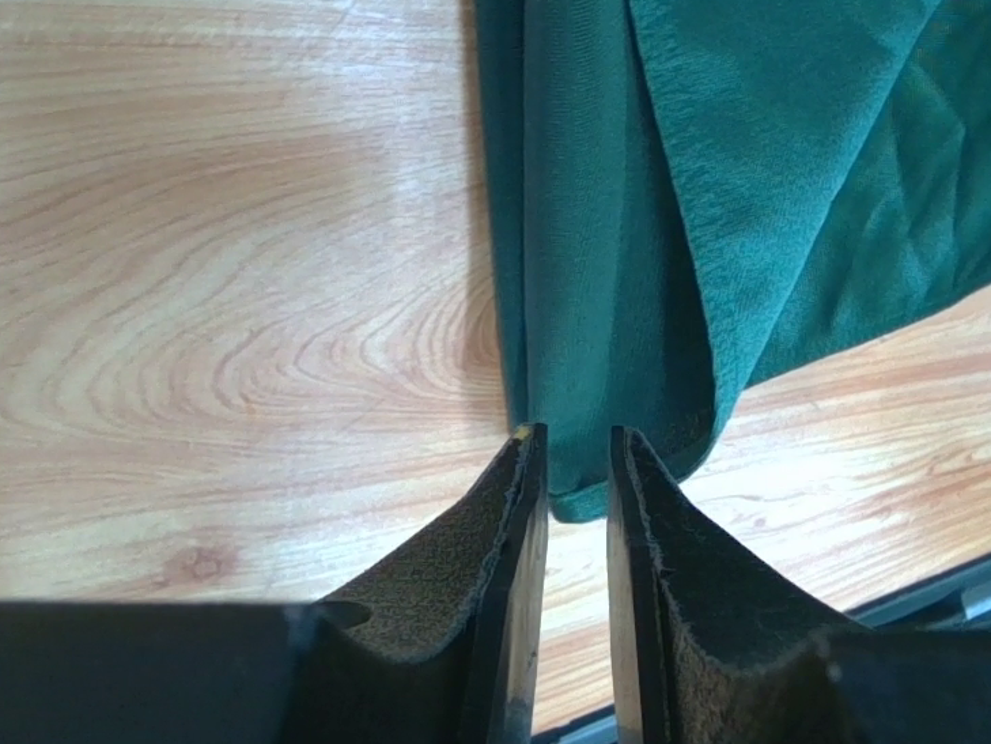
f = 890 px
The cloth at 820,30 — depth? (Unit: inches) The cloth at 820,30 lies at roughly 8.0 inches from the camera.
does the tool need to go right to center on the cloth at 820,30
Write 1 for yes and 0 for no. 1
